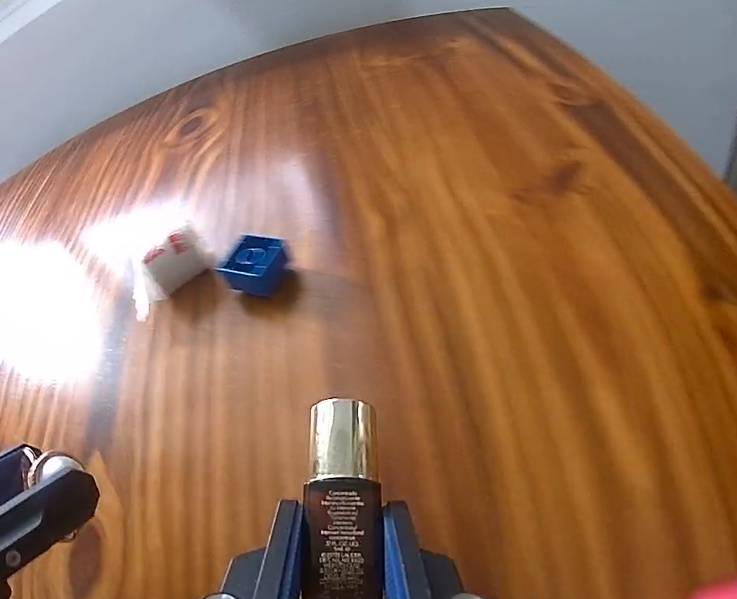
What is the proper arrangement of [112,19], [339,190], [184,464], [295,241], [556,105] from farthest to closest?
[112,19]
[556,105]
[339,190]
[295,241]
[184,464]

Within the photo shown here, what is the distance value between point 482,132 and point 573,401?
0.781 feet

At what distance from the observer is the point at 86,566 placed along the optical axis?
0.193 meters

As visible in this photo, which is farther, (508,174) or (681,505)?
(508,174)

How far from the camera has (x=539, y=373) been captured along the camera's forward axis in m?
0.217

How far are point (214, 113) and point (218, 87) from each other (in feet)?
0.294

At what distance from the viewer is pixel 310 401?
233mm

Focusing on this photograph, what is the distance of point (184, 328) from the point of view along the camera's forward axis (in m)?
0.286

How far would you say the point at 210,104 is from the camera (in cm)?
52.7

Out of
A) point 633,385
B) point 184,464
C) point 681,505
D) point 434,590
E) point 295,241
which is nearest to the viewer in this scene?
point 434,590

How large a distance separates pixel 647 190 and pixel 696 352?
5.30 inches

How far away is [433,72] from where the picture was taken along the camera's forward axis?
1.489 ft

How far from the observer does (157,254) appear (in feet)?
0.933

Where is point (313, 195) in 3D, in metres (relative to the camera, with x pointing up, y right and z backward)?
(0.077, -0.039, -0.344)

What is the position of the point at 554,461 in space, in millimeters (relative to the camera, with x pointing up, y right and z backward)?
(-67, 83, -188)

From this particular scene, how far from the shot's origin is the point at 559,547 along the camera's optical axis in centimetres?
16.4

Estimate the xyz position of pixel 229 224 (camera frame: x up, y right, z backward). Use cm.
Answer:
(5.9, -10.3, -34.5)

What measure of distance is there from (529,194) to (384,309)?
13.1 cm

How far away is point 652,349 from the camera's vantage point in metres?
0.213

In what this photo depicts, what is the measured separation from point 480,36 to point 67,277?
20.55 inches

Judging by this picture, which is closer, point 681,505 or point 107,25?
point 681,505

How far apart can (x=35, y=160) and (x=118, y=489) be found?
0.787 metres

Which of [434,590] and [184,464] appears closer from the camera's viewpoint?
[434,590]
